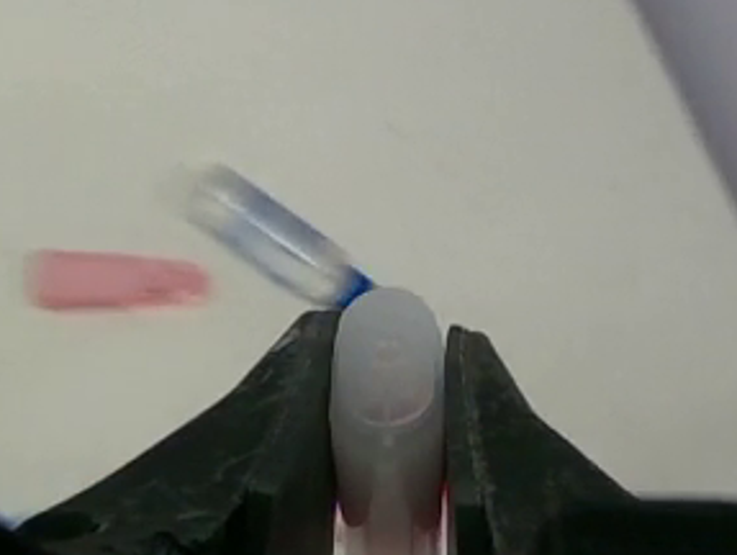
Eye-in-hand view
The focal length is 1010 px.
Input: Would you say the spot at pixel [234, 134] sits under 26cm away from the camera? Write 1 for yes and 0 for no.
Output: 0
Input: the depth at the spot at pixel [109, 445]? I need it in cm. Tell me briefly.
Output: Its depth is about 47.5cm.
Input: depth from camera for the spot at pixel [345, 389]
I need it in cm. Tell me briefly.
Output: Approximately 12.3cm.
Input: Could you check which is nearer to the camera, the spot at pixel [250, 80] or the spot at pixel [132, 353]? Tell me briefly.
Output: The spot at pixel [132, 353] is closest.
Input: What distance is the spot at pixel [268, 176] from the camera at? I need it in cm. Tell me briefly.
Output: I'd say 57.2cm.
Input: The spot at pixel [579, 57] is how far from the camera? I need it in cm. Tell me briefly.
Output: Around 75.1cm.
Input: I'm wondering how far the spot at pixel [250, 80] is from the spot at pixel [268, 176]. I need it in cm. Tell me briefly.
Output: They're about 6.1cm apart.
